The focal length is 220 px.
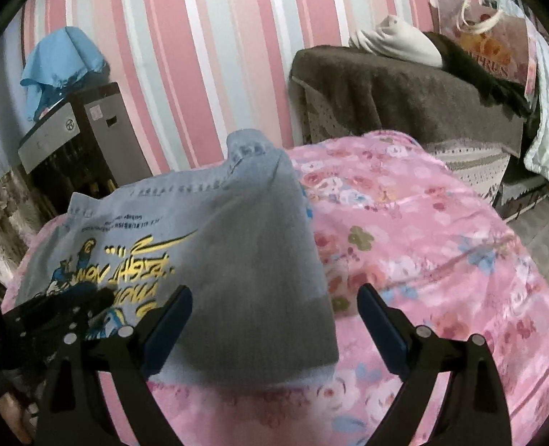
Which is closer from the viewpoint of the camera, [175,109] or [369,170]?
[369,170]

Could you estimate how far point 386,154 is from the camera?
1.037 ft

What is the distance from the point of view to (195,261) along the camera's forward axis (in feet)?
0.547

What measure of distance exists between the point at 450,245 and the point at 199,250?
236mm

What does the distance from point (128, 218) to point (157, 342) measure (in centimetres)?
22.1

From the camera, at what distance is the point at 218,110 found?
2.407ft

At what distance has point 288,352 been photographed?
0.354 ft

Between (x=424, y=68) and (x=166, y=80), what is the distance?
32.15 inches

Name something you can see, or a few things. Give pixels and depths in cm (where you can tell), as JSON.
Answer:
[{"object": "cabinet", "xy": [57, 138]}, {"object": "pink floral bedspread", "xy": [435, 239], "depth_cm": 18.0}, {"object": "blue cloth", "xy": [64, 58]}]

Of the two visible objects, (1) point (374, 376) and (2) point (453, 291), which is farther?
(2) point (453, 291)

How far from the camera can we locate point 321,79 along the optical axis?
1.476 ft

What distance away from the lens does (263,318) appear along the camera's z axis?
0.122m

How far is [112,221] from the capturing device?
0.235m

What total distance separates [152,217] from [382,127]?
16.85 inches

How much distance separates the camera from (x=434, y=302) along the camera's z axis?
131mm

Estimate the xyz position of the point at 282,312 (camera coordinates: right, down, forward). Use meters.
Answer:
(0.005, 0.053, 0.123)

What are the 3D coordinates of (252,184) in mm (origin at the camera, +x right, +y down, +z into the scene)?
(-22, -38, 221)

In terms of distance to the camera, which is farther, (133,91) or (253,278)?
(133,91)
